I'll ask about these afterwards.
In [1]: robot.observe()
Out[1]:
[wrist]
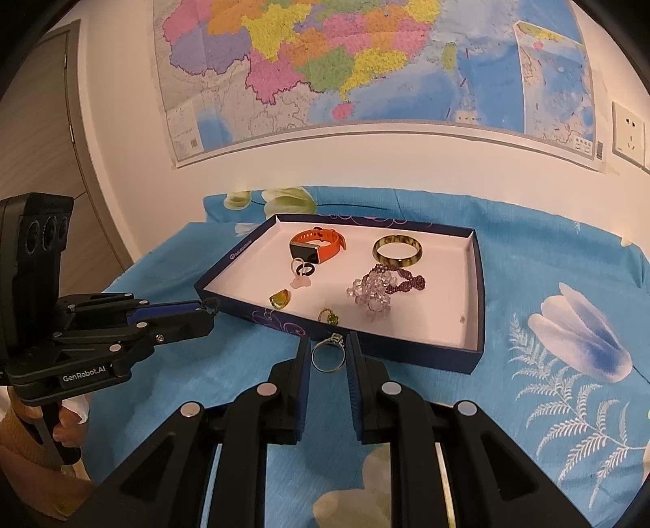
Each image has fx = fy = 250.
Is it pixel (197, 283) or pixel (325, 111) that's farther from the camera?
pixel (325, 111)
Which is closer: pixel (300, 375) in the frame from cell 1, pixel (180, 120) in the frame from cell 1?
pixel (300, 375) in the frame from cell 1
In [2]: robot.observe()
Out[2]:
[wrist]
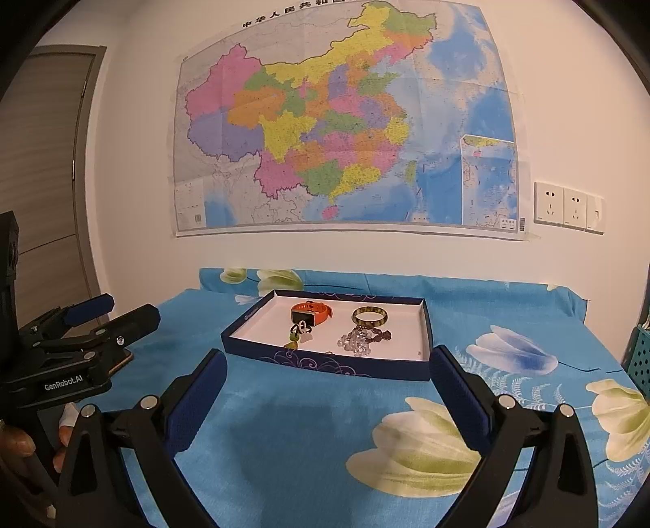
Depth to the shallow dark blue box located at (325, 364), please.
about 29.9 centimetres
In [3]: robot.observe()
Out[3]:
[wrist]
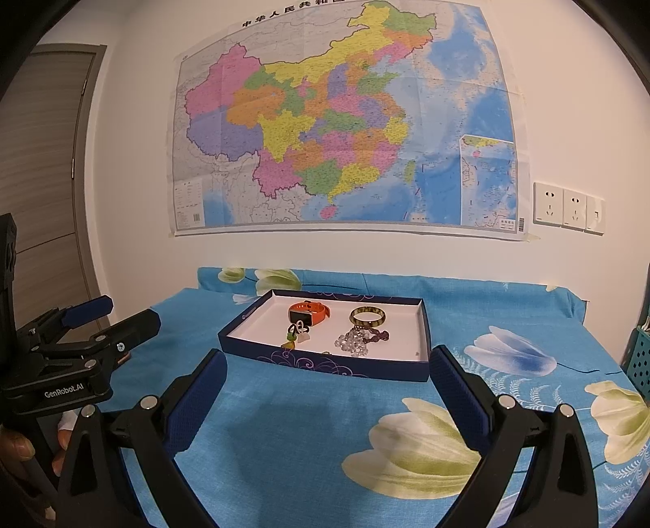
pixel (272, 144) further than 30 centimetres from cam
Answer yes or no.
yes
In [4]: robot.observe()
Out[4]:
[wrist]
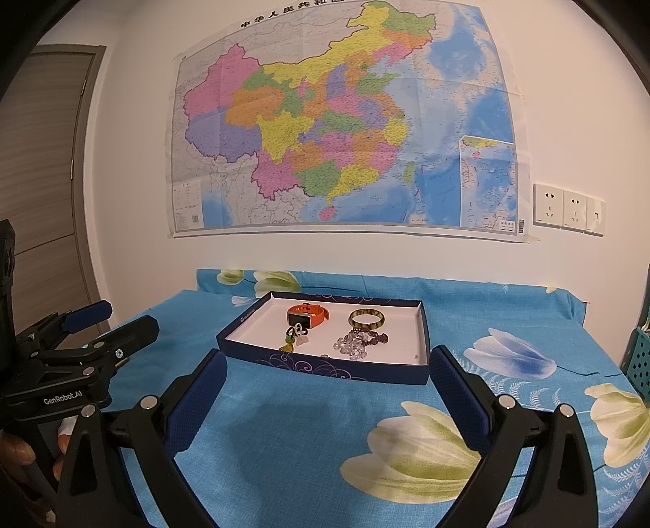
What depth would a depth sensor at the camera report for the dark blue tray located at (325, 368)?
about 29.3 centimetres
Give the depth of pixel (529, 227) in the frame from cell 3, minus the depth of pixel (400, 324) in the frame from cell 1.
17.2 centimetres
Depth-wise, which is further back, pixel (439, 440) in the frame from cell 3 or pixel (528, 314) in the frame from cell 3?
pixel (528, 314) in the frame from cell 3
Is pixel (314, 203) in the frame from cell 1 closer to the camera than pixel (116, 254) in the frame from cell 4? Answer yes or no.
yes
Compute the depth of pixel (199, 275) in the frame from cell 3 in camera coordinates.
about 65.0 centimetres
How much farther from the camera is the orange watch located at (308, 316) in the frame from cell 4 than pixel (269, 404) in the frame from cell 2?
15.1 centimetres
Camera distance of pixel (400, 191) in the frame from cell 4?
about 45.2 centimetres
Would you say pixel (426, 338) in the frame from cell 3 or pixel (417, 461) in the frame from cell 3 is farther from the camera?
pixel (426, 338) in the frame from cell 3
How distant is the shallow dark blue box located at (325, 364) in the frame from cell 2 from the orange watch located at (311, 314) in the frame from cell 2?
about 12.0 centimetres
